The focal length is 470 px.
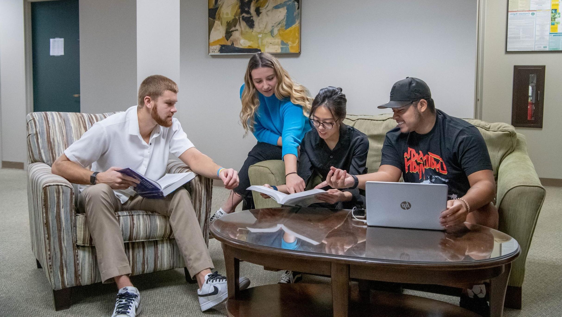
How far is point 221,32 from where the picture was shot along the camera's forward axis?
4.64 meters

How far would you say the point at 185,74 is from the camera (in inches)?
192

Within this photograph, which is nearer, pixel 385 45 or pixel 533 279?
pixel 533 279

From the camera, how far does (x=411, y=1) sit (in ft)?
13.2

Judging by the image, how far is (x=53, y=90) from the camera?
19.1 feet

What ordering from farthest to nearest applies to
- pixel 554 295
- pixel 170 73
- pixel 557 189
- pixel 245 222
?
pixel 557 189, pixel 170 73, pixel 554 295, pixel 245 222

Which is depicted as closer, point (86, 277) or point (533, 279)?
point (86, 277)

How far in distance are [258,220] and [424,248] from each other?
2.14ft

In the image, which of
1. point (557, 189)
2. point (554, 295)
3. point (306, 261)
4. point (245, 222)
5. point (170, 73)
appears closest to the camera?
point (306, 261)

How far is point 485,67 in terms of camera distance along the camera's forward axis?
17.0 feet

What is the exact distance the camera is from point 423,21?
4004mm

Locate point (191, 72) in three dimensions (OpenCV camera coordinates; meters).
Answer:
(-0.92, -0.89, 4.84)

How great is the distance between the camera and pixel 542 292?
220 cm

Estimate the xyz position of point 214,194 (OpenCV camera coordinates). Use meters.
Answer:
(-0.64, 0.35, 4.56)

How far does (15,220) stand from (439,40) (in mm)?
3661

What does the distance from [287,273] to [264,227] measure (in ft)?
2.35

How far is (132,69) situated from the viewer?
5137 millimetres

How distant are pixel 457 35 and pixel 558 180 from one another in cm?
231

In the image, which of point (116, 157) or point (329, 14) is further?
point (329, 14)

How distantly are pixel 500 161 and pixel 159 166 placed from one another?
1752mm

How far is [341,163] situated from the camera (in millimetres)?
2359

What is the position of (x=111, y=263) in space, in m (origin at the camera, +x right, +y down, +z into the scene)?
(-0.70, 0.43, 1.93)

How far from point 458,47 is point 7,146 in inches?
217
